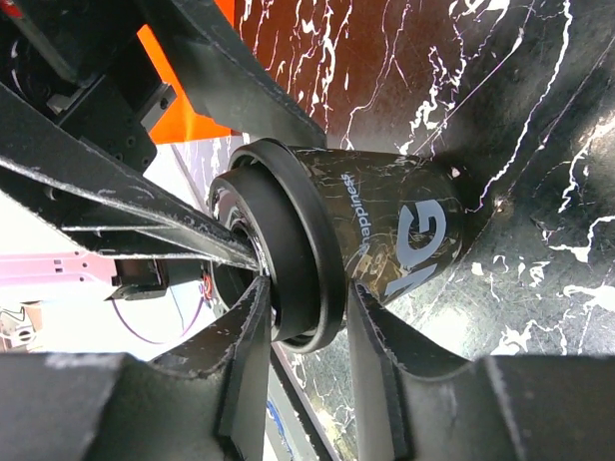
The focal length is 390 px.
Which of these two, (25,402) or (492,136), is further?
(492,136)

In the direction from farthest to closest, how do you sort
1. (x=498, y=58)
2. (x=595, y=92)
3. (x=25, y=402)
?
(x=498, y=58), (x=595, y=92), (x=25, y=402)

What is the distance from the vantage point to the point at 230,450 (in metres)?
0.066

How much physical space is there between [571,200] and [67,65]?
196 millimetres

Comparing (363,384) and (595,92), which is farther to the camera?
(595,92)

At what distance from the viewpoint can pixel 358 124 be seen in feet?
0.819

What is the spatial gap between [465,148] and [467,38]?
4.9 centimetres

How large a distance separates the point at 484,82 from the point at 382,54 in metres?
0.071

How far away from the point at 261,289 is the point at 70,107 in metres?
0.103

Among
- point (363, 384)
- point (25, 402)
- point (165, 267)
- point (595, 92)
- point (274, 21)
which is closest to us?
point (25, 402)

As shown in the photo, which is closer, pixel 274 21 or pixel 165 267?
pixel 274 21

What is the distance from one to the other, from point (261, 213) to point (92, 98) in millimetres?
86

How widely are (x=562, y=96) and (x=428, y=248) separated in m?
0.077

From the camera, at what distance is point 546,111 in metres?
0.150

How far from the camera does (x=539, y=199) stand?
15.9 centimetres

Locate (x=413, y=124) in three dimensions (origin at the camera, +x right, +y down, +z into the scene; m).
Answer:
(0.057, -0.057, 0.210)

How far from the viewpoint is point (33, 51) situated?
0.472ft

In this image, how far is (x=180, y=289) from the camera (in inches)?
34.48

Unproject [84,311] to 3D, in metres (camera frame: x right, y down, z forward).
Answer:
(-0.498, 0.182, 0.874)

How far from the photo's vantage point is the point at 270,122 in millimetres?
181

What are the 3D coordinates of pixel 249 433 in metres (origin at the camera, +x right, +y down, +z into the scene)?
(-0.012, 0.040, 0.077)

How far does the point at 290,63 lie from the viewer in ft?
1.014

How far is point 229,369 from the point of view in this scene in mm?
68
